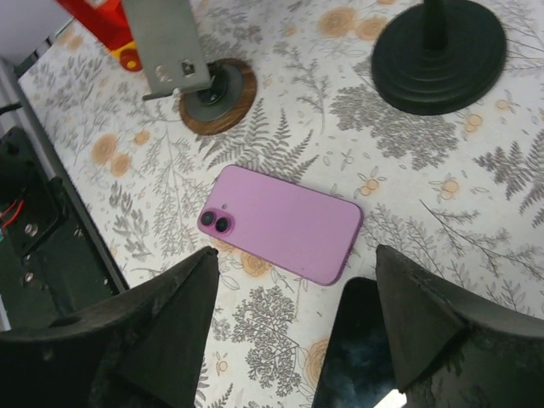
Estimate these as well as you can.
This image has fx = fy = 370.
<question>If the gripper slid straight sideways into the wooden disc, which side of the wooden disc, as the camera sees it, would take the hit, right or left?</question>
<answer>right</answer>
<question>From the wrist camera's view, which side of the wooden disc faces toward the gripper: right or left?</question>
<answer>right</answer>
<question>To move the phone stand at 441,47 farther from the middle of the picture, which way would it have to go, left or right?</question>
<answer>right</answer>
